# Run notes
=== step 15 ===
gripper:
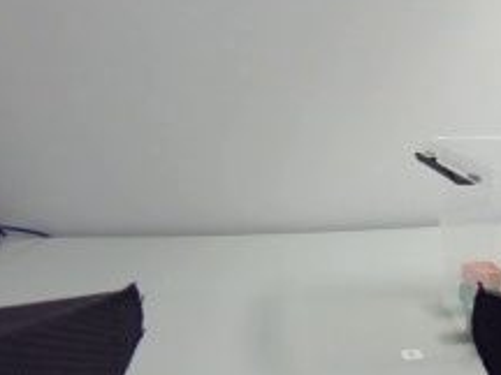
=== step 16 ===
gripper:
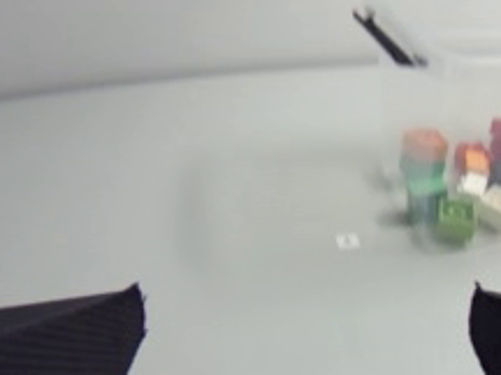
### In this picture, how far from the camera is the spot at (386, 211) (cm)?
Approximately 47 centimetres

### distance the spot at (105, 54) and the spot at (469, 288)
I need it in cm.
Approximately 57 centimetres

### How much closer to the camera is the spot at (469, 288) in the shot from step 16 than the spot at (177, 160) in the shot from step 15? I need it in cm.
41 centimetres

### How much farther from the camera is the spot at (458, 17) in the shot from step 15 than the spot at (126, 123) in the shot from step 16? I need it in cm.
10 centimetres

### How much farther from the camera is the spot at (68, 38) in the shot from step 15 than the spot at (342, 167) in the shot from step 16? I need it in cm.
22 centimetres

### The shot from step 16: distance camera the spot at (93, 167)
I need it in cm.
Approximately 56 centimetres

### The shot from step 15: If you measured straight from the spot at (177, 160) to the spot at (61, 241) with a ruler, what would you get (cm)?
Approximately 23 centimetres

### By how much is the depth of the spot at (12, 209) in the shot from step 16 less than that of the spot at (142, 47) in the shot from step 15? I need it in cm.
26 centimetres

